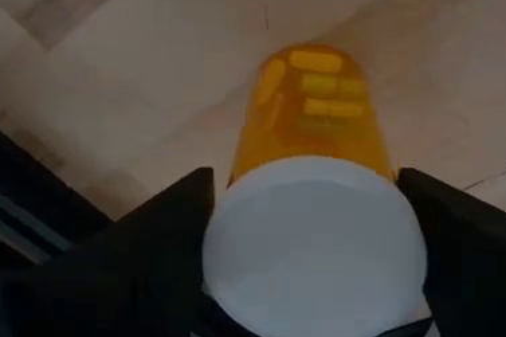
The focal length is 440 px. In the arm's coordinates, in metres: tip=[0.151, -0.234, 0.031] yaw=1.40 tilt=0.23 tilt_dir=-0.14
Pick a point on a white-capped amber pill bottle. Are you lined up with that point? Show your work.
White-capped amber pill bottle: pixel (314, 203)
Going straight down, the gripper lands at: (311, 189)
Offset right in the image: about -0.002 m
Offset up in the image: about 0.019 m (measured in the arm's xy plane; from this camera angle, the point appears below the landing spot)
Image right, in the arm's axes = (cos(yaw), sin(yaw)) = (cos(1.40), sin(1.40)) = (0.170, 0.985)
Image up, in the arm's axes = (-sin(yaw), cos(yaw)) = (-0.985, 0.170)
Move = offset right * image right + offset up * image up = -0.002 * (0.170, 0.985) + 0.019 * (-0.985, 0.170) = (-0.019, 0.001) m
New position = tip + move = (0.151, -0.234) + (-0.019, 0.001) = (0.132, -0.233) m
Length of the move = sqrt((-0.019)^2 + 0.001^2) = 0.019 m
Lined up (within 0.02 m)? 0.019 < 0.02, so yes
